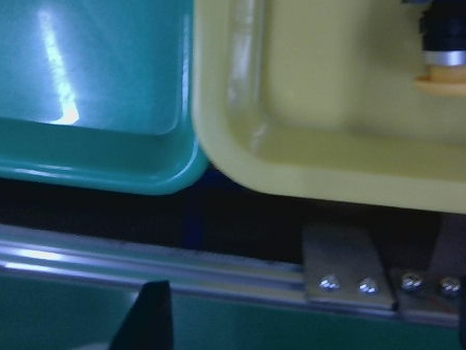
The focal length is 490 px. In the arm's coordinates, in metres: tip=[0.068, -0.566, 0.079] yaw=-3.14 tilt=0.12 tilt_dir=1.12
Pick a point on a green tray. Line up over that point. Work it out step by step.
Green tray: at (68, 25)
Spot straight below the gripper: (309, 195)
Error right in the image ~ -0.109 m
Error up in the image ~ 0.085 m
Image right, in the arm's axes = (cos(yaw), sin(yaw)) = (cos(-3.14), sin(-3.14)) = (-1.000, -0.002)
Image up, in the arm's axes = (-sin(yaw), cos(yaw)) = (0.002, -1.000)
Move = error right * image right + error up * image up = -0.109 * (-1.000, -0.002) + 0.085 * (0.002, -1.000) = (0.109, -0.085) m
New position = tip + move = (0.068, -0.566) + (0.109, -0.085) = (0.177, -0.651) m
Distance to move = sqrt(0.109**2 + (-0.085)**2) = 0.138 m
Lined up before moving (within 0.02 m)? 0.138 >= 0.02, so no
